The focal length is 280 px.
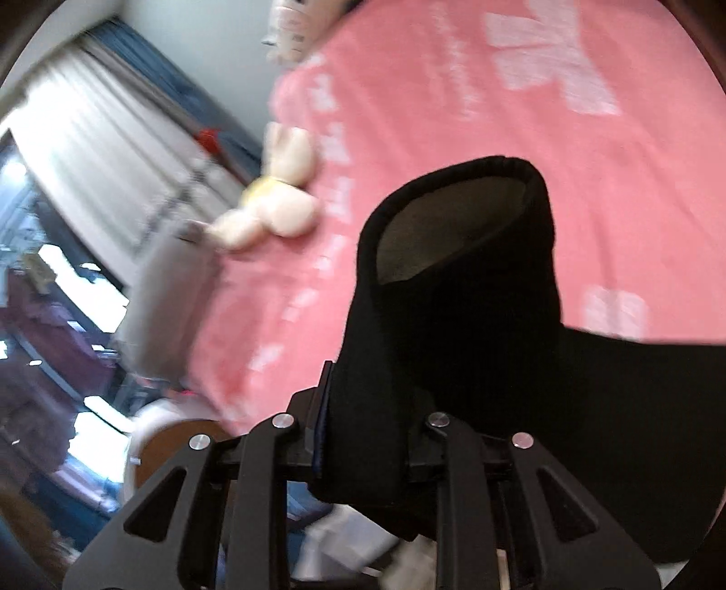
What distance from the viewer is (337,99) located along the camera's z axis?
0.540 m

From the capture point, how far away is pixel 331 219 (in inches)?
26.68

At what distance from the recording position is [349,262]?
574 mm

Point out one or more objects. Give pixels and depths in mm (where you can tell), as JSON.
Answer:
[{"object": "blanket", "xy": [454, 114], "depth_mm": 405}, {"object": "plush toy", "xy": [272, 213], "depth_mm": 692}, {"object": "pants", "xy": [454, 341]}]

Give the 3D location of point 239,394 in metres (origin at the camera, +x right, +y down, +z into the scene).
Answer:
(-0.278, 0.221, 0.555)

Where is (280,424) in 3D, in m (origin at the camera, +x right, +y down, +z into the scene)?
(-0.025, 0.038, 0.075)

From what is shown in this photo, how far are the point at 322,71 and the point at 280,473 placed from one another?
76.2cm

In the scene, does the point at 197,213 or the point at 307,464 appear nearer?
the point at 307,464

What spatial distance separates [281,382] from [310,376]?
3.51 inches

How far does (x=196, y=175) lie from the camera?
0.863 metres

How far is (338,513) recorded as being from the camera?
0.719 feet

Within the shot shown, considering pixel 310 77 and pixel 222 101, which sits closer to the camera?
pixel 310 77

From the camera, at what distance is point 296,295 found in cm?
64.7

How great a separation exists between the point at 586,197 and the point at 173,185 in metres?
1.186

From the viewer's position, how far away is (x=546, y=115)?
11.87 inches

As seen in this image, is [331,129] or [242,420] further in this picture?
[331,129]

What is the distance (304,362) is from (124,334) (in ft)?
1.549

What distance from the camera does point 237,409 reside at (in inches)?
21.16
